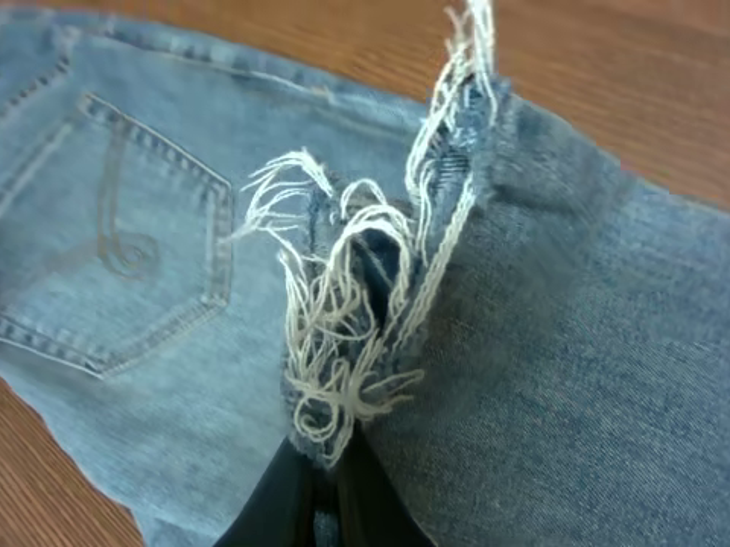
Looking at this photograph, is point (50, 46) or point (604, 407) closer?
point (604, 407)

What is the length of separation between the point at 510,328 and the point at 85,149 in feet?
0.76

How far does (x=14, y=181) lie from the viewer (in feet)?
0.81

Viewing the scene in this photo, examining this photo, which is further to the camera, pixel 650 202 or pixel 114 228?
pixel 114 228

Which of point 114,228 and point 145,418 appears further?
point 114,228

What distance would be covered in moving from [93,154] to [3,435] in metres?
0.16

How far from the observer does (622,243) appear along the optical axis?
201 mm

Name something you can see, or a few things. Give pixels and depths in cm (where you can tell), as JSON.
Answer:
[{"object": "frayed hems", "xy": [352, 328]}, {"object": "stitched back pocket", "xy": [139, 249], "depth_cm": 23.4}]

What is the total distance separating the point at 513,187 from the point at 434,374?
8.1 centimetres

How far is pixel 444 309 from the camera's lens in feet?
0.65

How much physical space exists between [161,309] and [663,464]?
20.8 cm

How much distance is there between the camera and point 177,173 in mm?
243

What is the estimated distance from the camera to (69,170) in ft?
0.81

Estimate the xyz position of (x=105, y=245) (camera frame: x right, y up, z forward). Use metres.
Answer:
(-0.130, 0.014, 0.236)

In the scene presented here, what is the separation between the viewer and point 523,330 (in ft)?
0.64

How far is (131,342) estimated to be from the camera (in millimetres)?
220

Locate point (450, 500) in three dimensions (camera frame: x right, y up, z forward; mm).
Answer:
(31, -84, 184)

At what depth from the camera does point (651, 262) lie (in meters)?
0.20
